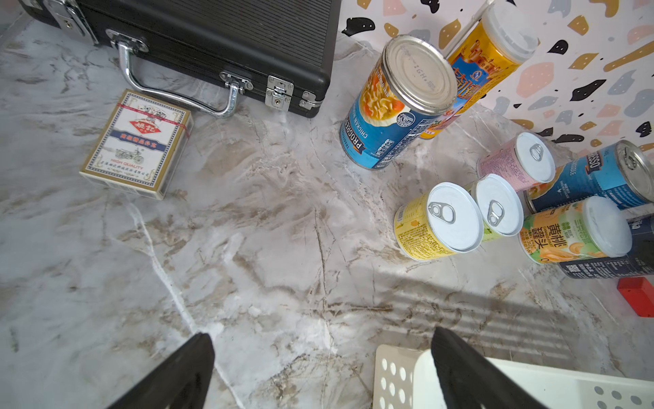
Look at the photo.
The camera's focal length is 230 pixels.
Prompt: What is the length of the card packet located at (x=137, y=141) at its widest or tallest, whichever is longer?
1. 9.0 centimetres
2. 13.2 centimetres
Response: 1

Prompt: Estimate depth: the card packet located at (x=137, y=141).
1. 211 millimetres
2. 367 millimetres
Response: 1

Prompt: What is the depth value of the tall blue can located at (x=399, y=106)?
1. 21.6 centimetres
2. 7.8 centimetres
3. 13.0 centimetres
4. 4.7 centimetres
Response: 1

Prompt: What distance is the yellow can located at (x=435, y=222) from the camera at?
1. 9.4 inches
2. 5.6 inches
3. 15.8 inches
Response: 1

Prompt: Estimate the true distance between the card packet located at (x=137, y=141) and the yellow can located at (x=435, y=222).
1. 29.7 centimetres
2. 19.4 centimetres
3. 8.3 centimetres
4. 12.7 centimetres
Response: 1

